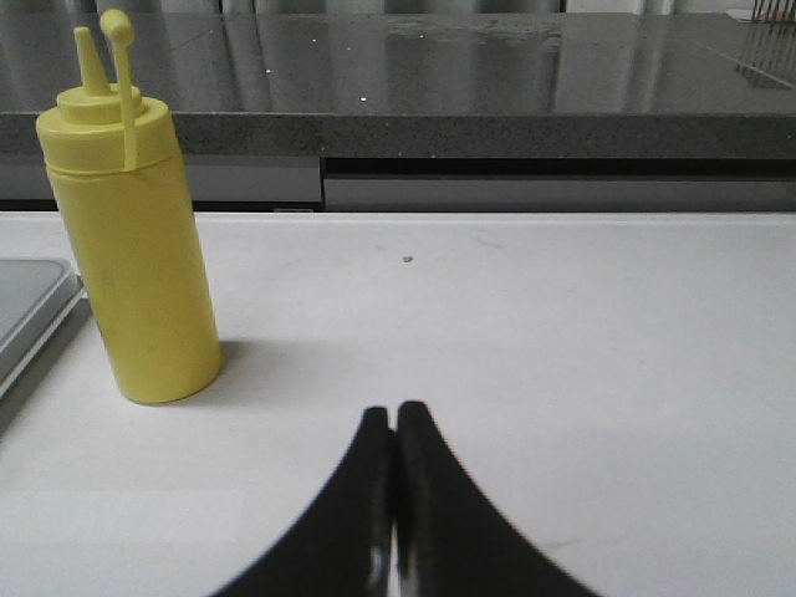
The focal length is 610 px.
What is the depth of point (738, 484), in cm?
30.7
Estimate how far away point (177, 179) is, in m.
0.311
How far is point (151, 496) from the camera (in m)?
0.303
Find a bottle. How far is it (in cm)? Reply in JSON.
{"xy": [108, 139], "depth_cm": 28.0}
